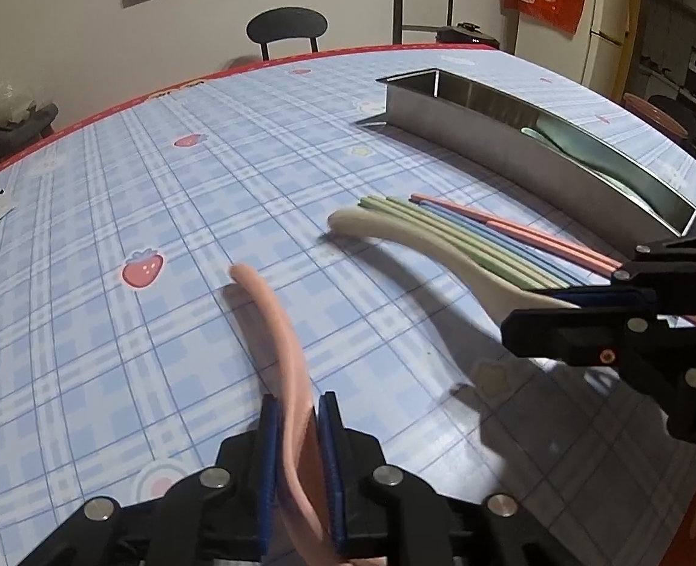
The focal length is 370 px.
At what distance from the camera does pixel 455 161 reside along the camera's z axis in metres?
0.263

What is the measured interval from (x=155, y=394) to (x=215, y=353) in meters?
0.030

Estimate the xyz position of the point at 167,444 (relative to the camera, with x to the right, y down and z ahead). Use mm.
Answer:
(-65, 59, 115)

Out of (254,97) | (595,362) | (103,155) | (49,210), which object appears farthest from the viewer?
(254,97)

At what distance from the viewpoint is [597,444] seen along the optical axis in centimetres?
12.0

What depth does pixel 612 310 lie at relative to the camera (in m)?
0.098

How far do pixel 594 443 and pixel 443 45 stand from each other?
75.5 centimetres

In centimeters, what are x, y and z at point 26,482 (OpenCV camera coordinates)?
(-12.8, 8.0, 9.1)

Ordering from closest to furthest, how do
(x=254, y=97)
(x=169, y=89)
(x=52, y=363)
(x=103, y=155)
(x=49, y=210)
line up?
(x=52, y=363), (x=49, y=210), (x=103, y=155), (x=254, y=97), (x=169, y=89)

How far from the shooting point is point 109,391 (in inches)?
4.98

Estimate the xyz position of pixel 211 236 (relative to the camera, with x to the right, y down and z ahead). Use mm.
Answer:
(-74, -26, 193)

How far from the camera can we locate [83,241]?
0.627 ft

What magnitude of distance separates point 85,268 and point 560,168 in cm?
30.2

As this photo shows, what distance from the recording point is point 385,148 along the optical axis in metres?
0.271

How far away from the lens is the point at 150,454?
11.1 cm

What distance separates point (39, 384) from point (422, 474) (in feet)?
0.557

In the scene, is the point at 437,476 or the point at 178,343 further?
the point at 178,343

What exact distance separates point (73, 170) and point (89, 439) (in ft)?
0.890

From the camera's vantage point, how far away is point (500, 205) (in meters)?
0.226

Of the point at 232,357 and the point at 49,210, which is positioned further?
the point at 49,210

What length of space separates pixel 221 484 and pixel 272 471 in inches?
0.54

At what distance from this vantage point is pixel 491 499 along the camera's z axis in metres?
0.067

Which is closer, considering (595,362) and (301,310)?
(595,362)
